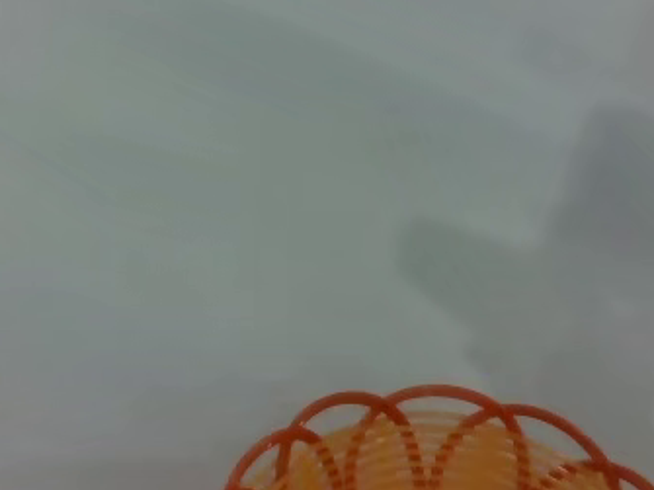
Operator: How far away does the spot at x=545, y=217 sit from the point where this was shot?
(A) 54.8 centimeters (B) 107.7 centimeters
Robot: (A) 54.8 centimeters
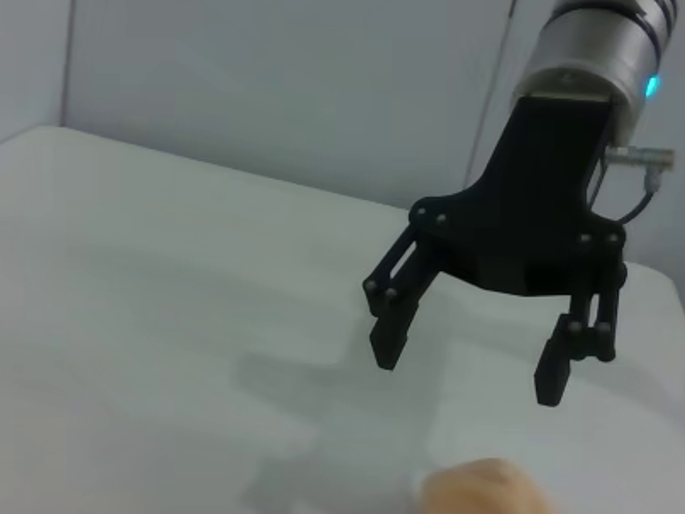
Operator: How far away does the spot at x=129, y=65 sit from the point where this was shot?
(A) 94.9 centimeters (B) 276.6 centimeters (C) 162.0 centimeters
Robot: (A) 94.9 centimeters
